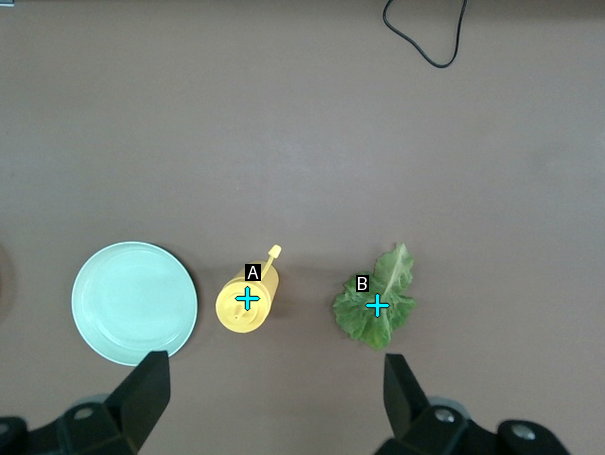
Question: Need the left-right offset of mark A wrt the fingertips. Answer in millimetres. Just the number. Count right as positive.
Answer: -52

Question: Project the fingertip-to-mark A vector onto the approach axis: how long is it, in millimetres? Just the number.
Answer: 251

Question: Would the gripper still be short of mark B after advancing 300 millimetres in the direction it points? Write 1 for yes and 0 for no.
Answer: 1

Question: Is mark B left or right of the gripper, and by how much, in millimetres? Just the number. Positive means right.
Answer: +129

